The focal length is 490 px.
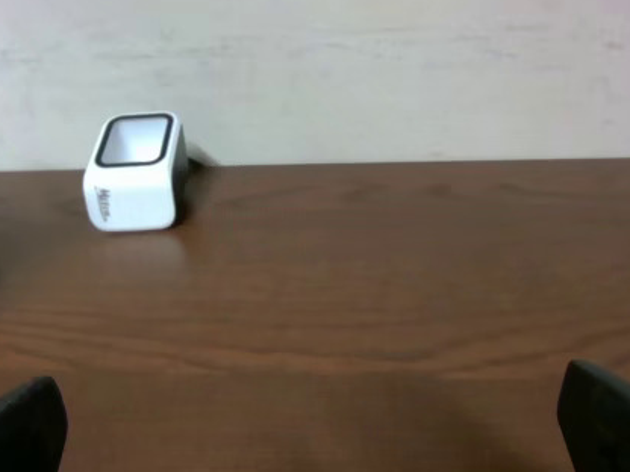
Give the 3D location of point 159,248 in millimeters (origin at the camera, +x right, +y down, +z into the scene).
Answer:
(-148, 12, 464)

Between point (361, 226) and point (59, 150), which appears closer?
point (361, 226)

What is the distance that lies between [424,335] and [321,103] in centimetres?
33.2

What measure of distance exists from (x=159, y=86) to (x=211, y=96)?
63 mm

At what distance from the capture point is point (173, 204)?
47.7cm

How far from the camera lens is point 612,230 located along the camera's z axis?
0.450 meters

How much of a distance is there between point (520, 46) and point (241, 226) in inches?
14.03

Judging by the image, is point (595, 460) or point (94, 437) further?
point (94, 437)

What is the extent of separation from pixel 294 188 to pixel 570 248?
28.4 centimetres

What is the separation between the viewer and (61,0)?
539 mm

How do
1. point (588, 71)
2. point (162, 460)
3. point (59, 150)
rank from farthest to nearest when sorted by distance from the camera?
1. point (59, 150)
2. point (588, 71)
3. point (162, 460)

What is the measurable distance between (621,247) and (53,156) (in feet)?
2.151

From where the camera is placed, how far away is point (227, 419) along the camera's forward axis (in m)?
0.293

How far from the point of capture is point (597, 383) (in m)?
0.085

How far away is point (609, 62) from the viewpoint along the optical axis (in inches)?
21.13

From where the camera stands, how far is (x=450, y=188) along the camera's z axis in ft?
1.768

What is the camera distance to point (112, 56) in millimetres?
567

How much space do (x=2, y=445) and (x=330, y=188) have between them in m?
0.493

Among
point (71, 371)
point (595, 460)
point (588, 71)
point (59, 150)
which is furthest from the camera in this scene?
point (59, 150)

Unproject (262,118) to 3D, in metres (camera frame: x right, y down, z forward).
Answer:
(-0.063, -0.142, 0.594)

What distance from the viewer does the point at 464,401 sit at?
297 mm

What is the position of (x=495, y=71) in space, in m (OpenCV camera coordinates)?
(0.201, -0.183, 0.549)

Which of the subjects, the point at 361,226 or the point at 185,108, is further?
the point at 185,108
